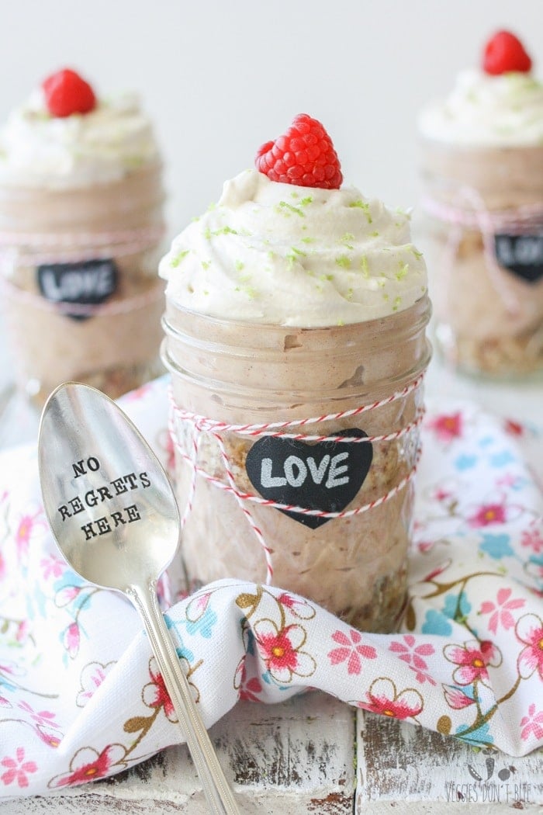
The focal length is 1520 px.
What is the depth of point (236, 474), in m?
0.429
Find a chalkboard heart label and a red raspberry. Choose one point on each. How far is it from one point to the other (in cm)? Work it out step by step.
Chalkboard heart label: pixel (309, 473), depth ~ 42.2 cm
Red raspberry: pixel (301, 157), depth ~ 42.3 cm
Difference in the image plane ~ 8.8 cm
Depth difference = 42.3 - 42.2 = 0.1 cm
Distance = sqrt(difference in the image plane**2 + depth difference**2) = sqrt(8.8**2 + 0.1**2) = 8.8 cm
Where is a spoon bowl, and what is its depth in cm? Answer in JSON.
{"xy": [105, 490], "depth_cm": 44.4}
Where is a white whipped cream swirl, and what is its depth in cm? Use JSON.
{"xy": [294, 258], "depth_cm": 40.7}
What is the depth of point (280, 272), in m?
0.406
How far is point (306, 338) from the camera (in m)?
0.406
